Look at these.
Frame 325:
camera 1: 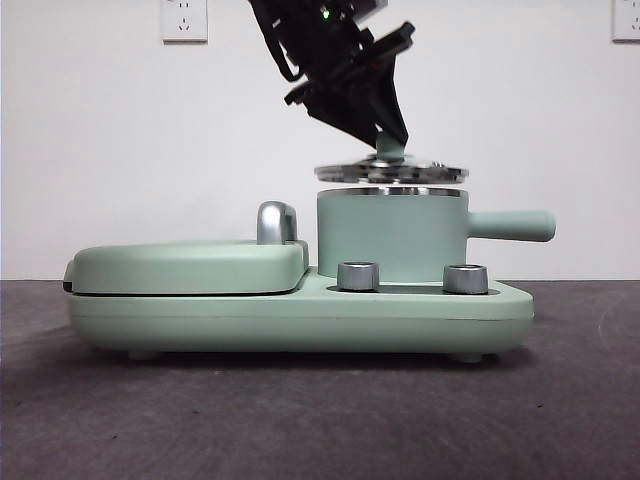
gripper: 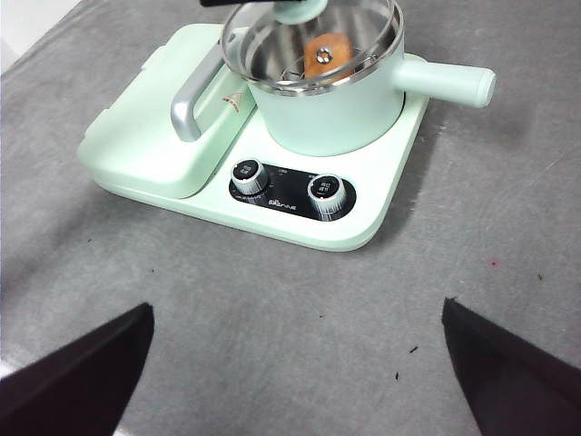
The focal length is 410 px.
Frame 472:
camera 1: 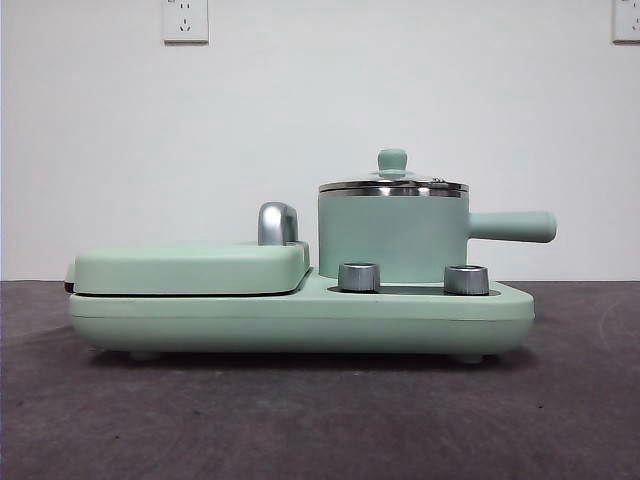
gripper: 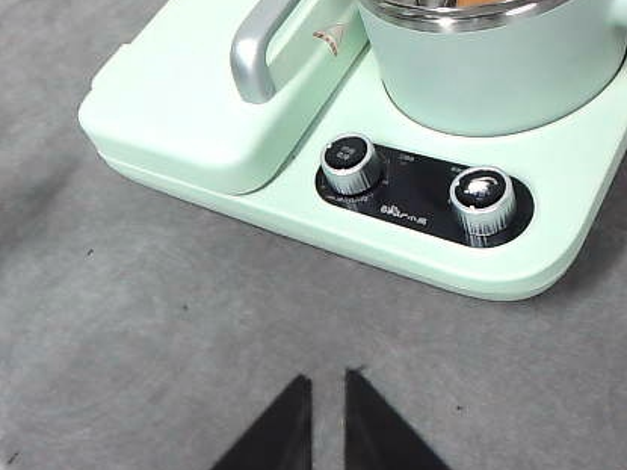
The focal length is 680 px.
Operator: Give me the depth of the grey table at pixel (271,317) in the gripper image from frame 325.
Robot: ~388 mm
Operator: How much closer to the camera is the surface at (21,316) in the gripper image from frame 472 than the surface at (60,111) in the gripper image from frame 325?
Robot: 169 mm
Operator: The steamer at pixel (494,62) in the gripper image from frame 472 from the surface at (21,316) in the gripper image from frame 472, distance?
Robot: ~379 mm
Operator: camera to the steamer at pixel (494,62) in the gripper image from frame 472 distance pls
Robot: ~351 mm
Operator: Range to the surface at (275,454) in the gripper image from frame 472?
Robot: ~91 mm
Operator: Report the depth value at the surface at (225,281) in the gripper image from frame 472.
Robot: ~470 mm
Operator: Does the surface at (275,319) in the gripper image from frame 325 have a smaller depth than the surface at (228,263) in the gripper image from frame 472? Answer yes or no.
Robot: yes
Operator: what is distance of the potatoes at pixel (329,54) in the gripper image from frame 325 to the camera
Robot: ~362 mm
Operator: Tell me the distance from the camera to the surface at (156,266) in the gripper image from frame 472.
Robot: ~498 mm
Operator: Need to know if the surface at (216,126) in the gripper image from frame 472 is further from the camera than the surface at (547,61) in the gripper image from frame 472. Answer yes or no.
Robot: yes
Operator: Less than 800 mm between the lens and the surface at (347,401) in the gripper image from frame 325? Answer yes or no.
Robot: yes
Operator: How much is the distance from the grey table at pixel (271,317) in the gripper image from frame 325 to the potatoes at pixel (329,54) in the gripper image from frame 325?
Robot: ~246 mm
